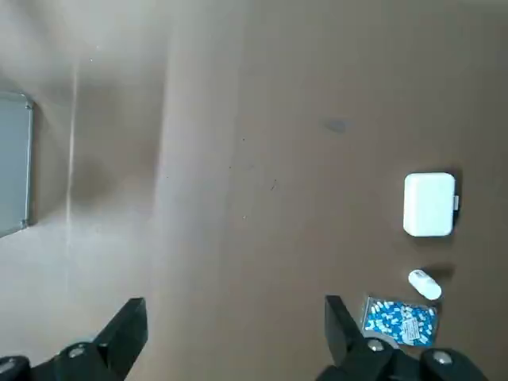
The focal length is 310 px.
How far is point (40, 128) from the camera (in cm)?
55.6
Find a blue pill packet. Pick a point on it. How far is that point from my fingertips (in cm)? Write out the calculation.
Where the fingertips would meet: at (238, 299), depth ≈ 15.6 cm
Blue pill packet: at (409, 323), depth ≈ 57.3 cm
Forward = object depth − fingertip depth = 57.3 − 15.6 = 41.7 cm
Right of the fingertips ≈ 30.0 cm
Down from the fingertips ≈ 19.3 cm
Distance = √(forward² + right² + down²) = √(41.7² + 30.0² + 19.3²) = 54.9 cm
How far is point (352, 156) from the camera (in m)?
0.54
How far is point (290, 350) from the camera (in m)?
0.60
